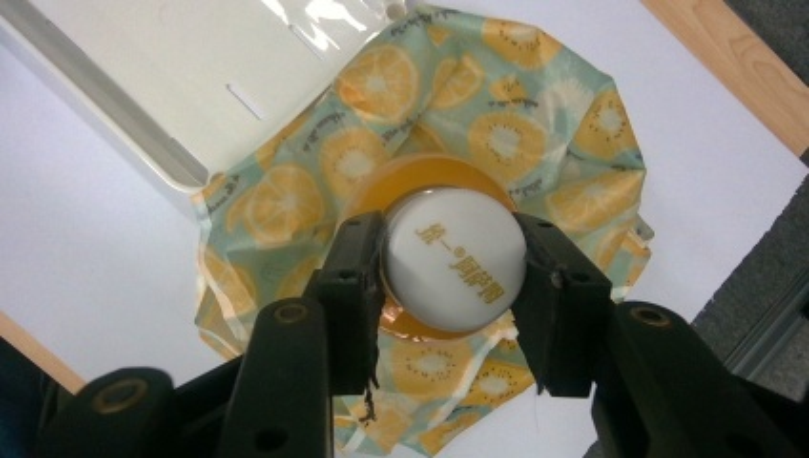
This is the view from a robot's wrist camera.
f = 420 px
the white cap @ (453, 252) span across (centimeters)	3.2
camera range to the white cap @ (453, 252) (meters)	0.093
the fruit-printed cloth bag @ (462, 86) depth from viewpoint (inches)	10.5
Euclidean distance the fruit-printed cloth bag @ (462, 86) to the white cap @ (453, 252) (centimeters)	20.1
